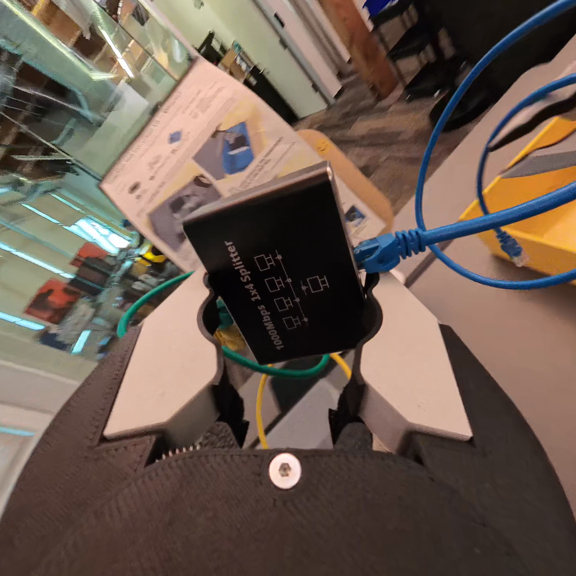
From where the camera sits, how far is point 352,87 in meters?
3.565

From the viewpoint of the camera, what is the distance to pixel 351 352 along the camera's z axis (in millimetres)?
544

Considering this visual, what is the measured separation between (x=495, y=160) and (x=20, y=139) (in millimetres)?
6815

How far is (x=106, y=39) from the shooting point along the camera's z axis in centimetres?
339.7

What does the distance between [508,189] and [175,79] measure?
5.969m

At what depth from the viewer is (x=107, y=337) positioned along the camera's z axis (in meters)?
3.333

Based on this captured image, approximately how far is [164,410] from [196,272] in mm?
65

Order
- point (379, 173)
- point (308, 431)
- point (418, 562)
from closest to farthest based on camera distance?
point (418, 562) < point (308, 431) < point (379, 173)

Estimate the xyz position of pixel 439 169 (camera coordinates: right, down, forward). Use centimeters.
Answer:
(36.3, -28.4, 63.3)

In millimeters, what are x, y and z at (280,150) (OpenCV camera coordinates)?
(-11, -216, 420)

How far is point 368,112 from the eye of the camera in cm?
280.1

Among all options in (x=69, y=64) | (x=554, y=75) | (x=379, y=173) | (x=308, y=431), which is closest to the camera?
(x=308, y=431)

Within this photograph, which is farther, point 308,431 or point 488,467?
point 308,431

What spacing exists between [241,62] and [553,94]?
5508 mm

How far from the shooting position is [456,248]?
0.499m

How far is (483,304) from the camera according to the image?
1.370 feet

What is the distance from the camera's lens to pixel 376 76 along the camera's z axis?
2.521 m

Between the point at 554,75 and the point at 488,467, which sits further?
the point at 554,75

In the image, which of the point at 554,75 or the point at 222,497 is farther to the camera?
the point at 554,75

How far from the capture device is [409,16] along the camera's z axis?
2.074 meters

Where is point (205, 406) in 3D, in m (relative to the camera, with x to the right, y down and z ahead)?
(-0.021, 0.030, 0.070)

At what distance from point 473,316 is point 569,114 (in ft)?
0.949
